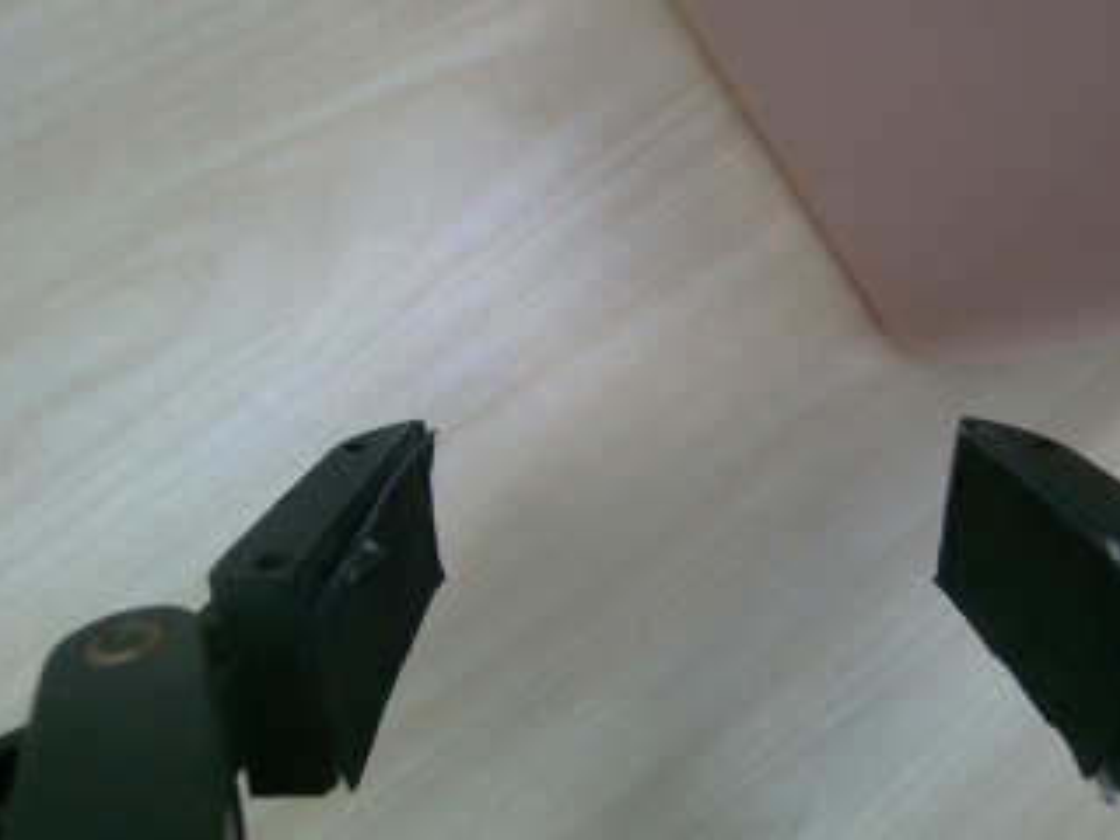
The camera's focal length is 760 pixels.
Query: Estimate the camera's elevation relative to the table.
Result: 17.4 centimeters
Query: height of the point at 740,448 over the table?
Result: 0.0 centimeters
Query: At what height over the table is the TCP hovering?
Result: 6.4 centimeters
